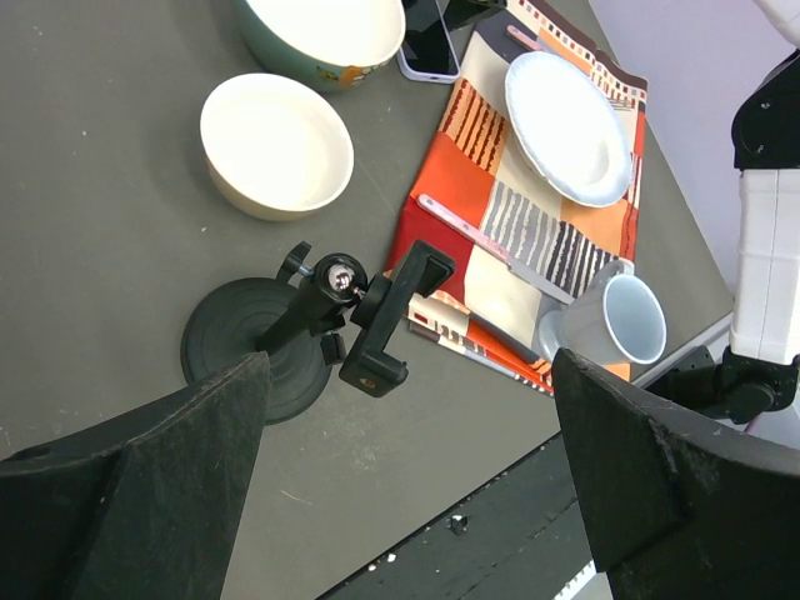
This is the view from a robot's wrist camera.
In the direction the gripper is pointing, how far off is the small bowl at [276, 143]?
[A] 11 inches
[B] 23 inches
A
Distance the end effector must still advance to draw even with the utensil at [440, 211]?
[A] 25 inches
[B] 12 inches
B
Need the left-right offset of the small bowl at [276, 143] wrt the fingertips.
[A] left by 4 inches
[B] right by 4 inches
A
